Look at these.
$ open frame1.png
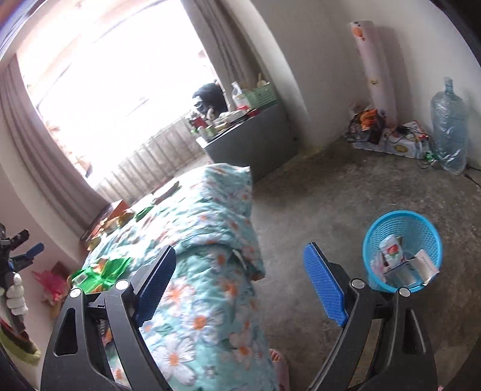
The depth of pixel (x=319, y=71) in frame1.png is 0.911 m.
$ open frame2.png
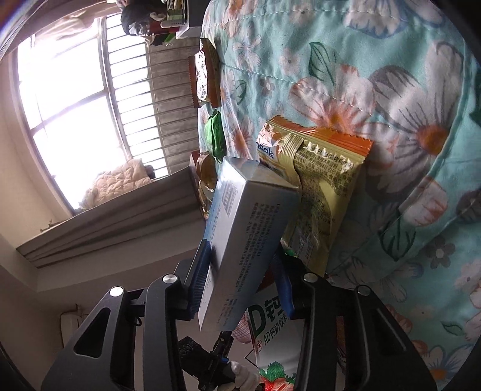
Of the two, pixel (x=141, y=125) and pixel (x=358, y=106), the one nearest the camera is pixel (x=358, y=106).
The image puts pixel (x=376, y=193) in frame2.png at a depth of 0.067 m.
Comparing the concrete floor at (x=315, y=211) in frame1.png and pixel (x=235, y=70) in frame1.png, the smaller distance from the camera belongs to the concrete floor at (x=315, y=211) in frame1.png.
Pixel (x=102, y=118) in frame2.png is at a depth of 1.591 m.
